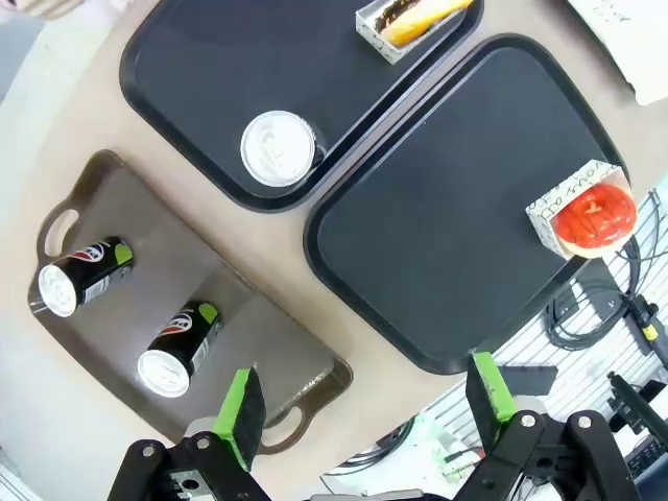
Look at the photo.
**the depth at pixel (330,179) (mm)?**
Around 369 mm.

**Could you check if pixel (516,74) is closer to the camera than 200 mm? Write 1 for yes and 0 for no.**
0

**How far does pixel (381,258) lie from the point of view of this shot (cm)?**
Close to 39.2 cm.

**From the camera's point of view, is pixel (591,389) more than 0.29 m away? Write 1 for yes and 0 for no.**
1

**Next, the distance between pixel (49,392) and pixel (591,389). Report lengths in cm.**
Best guess: 103.9 cm.

